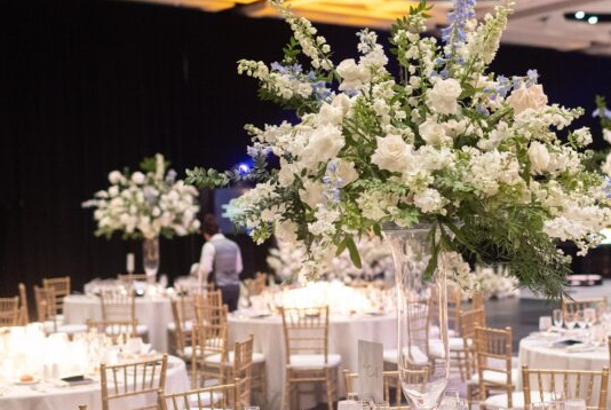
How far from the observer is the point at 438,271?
10.3 feet

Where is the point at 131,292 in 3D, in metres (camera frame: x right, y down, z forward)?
(-1.85, 0.94, 10.59)

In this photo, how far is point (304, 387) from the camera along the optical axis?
841 cm

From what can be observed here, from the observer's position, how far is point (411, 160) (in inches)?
114

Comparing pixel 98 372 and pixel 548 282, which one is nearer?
pixel 548 282

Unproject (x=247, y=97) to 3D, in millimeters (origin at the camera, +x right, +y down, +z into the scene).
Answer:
(-940, -1764, 16414)

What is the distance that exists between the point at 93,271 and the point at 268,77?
12389 mm

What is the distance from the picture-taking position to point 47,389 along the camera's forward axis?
548cm

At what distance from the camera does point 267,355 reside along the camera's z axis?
27.4ft

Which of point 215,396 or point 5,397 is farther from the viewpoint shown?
point 215,396

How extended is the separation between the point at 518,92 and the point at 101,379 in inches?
123

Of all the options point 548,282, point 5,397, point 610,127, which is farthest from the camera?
point 610,127

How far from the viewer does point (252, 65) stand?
10.6 ft

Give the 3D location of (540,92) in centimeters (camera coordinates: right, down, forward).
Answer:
(74, -36, 305)

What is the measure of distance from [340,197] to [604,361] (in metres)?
3.44

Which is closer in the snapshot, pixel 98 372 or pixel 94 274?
pixel 98 372

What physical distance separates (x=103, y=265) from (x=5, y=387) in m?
9.76

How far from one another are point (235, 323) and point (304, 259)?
221 inches

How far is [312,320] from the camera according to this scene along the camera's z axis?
839 cm

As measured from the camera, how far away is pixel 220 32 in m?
16.1

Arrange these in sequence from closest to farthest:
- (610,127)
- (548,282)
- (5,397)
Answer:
(548,282), (5,397), (610,127)

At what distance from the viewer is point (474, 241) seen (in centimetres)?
307

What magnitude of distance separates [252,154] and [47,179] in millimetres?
11976
